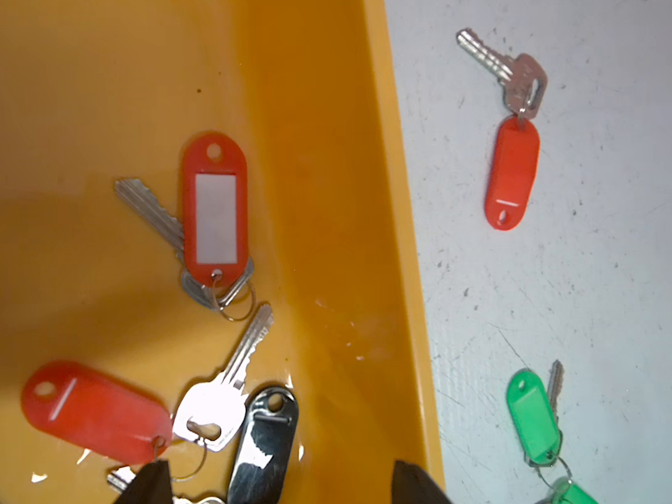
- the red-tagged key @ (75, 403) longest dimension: 5 centimetres.
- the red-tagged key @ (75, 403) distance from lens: 14 centimetres.
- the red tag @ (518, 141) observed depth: 19 centimetres.
